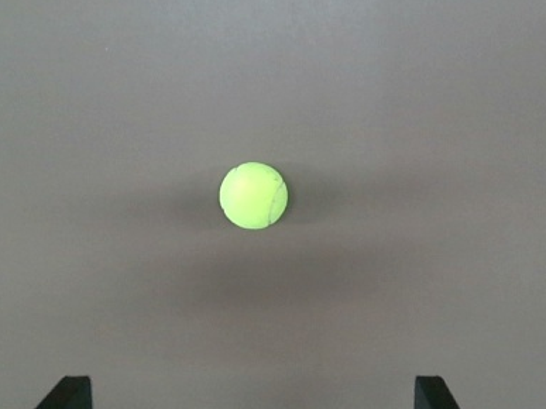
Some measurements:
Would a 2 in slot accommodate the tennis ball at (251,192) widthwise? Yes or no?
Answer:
no
